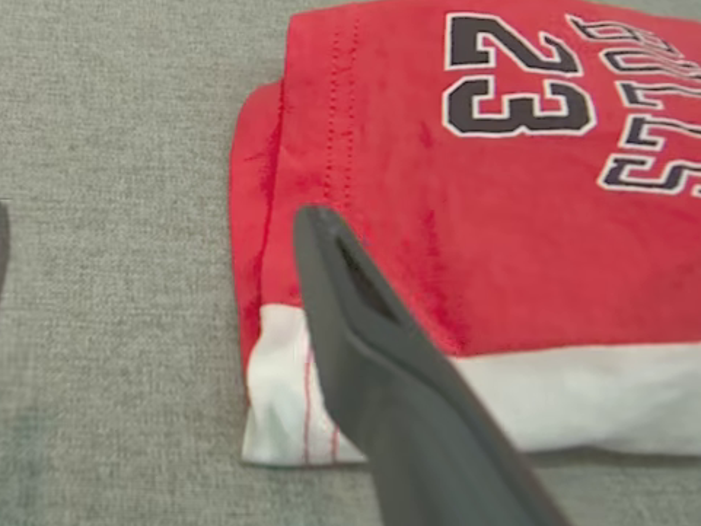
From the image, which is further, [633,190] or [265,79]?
[265,79]

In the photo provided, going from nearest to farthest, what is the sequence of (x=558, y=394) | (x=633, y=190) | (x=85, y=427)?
1. (x=85, y=427)
2. (x=558, y=394)
3. (x=633, y=190)

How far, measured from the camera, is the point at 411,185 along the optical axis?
16.9cm

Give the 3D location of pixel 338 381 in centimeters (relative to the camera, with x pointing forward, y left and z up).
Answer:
(9.0, 0.2, -1.4)

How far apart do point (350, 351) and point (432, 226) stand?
8.2 cm

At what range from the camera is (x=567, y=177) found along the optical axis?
171 millimetres

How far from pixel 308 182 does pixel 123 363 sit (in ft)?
0.197

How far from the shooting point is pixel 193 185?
17.2 centimetres

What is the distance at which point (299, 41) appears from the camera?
186 millimetres

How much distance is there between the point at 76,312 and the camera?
14.1cm

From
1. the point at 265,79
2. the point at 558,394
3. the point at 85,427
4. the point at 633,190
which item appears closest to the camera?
the point at 85,427

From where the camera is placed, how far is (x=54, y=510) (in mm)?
119

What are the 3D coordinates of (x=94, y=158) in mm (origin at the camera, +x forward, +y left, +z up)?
(168, 62, 26)

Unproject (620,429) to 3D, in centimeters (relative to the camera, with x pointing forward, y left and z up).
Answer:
(15.4, -4.8, -3.0)

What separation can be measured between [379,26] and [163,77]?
0.060m

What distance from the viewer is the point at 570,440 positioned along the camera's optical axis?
0.153m

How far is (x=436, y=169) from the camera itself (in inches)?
6.71

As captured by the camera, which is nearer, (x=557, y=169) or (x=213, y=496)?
(x=213, y=496)

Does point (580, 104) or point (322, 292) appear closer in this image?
point (322, 292)

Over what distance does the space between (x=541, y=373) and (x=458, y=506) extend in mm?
81

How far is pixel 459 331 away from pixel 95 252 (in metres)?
0.077

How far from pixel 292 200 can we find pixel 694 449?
0.299ft

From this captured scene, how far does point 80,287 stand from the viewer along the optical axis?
0.476 ft
